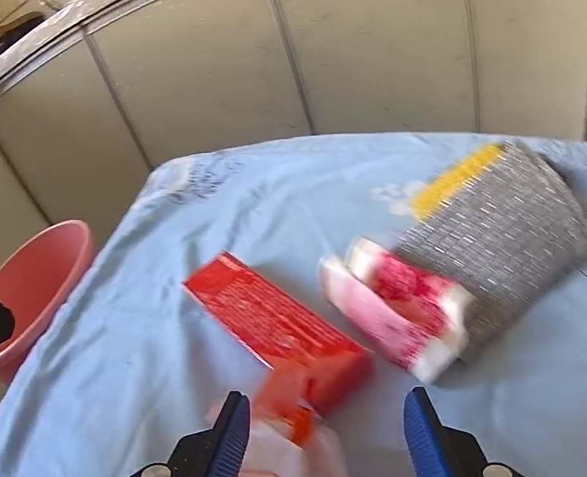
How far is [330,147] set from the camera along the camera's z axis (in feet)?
1.225

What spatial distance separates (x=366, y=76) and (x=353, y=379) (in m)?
0.758

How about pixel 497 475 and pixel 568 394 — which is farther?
pixel 568 394

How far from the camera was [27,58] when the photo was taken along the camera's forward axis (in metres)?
0.702

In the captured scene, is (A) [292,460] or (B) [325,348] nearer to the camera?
(A) [292,460]

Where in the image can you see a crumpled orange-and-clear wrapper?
(296, 459)

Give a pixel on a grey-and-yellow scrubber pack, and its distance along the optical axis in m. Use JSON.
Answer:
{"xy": [505, 233], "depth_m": 0.209}

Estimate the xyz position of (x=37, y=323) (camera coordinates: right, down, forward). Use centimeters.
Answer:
(-24.3, 6.9, 31.1)

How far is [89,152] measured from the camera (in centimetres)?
88.2

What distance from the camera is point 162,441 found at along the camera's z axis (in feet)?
0.661

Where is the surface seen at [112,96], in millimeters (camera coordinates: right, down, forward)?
(-414, -334, 801)

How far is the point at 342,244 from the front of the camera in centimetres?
28.5

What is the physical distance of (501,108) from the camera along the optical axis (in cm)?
83.5

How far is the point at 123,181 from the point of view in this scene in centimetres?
94.1

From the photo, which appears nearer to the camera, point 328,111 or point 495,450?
point 495,450

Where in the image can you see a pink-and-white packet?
(399, 314)

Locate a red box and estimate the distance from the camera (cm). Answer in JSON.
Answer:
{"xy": [277, 324], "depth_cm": 21.6}

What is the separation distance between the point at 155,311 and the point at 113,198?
791 millimetres

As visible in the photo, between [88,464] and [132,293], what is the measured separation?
0.493 feet

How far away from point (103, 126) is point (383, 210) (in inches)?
31.22

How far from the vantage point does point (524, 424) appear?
151 millimetres
